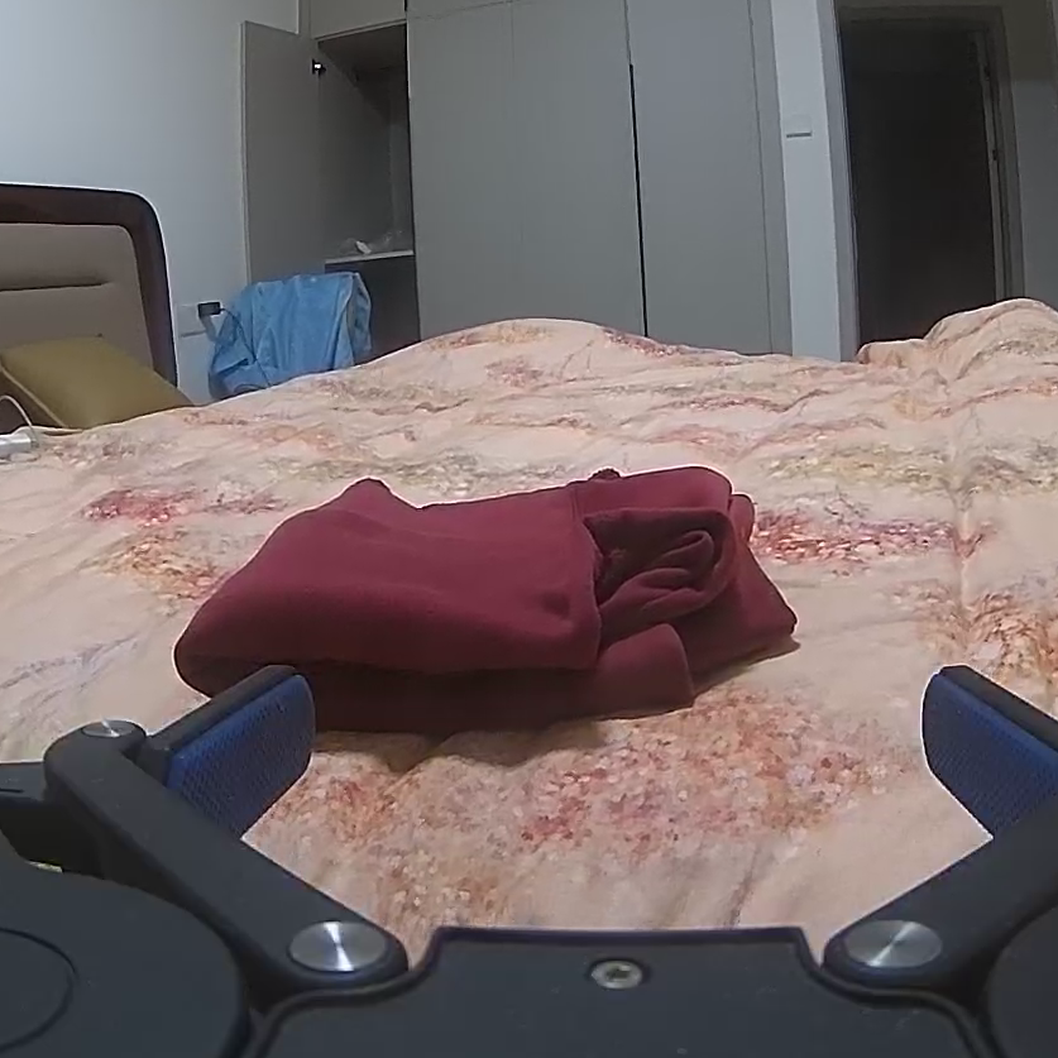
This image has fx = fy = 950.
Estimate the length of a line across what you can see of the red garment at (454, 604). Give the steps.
Physical size ≈ 24.9 cm
Edges: (194, 615), (778, 592)
Apparent size = √((778 - 194)² + (615 - 592)²) = 584 px
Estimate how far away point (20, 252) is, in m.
1.849
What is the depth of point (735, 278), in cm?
314.0
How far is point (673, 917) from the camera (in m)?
0.246
